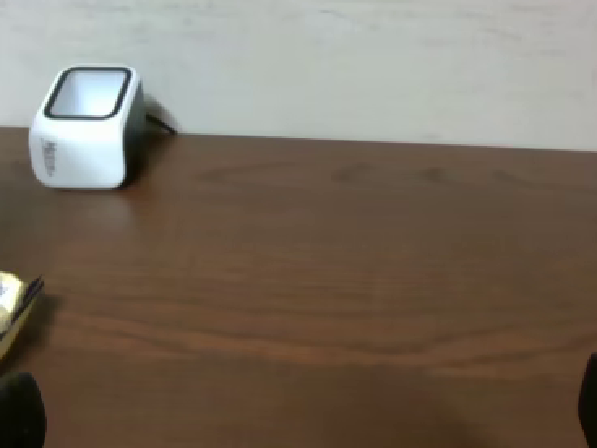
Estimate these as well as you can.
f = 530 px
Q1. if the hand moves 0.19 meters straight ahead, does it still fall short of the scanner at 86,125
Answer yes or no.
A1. yes

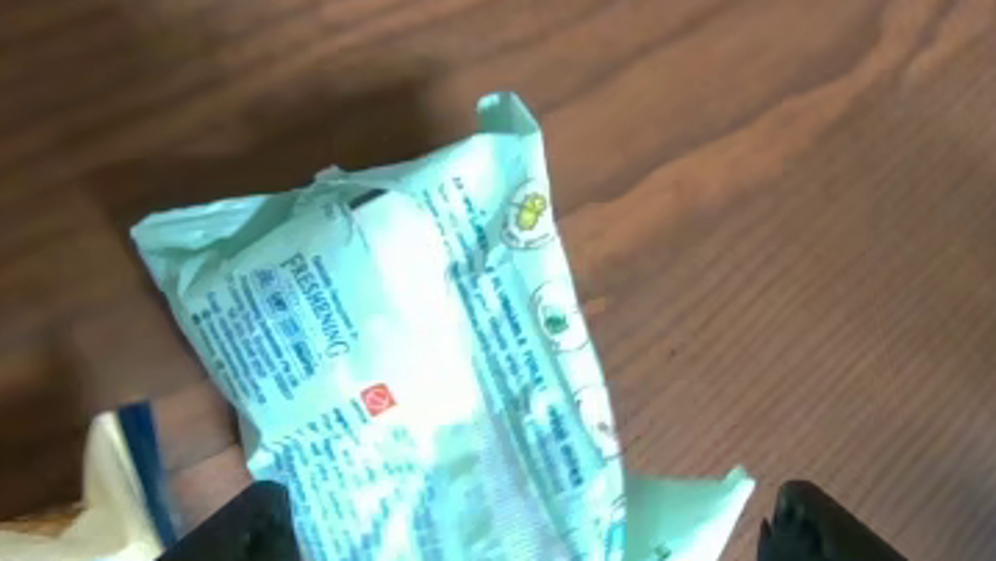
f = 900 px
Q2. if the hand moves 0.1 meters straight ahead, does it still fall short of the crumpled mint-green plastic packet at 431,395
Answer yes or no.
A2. no

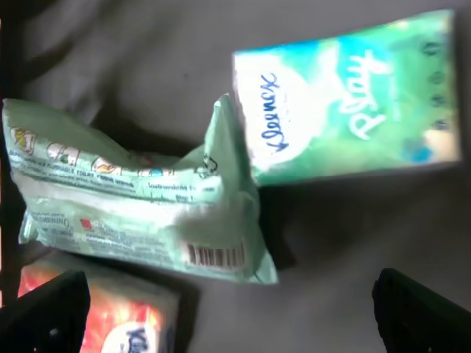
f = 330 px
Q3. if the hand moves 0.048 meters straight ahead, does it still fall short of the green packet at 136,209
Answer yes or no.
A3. no

